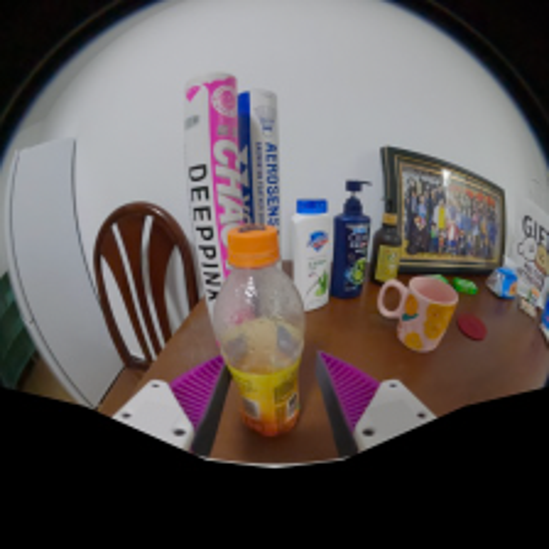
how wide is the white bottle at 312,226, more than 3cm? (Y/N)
Y.
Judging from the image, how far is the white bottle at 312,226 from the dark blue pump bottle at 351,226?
8.5cm.
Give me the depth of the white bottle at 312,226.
34.7cm.
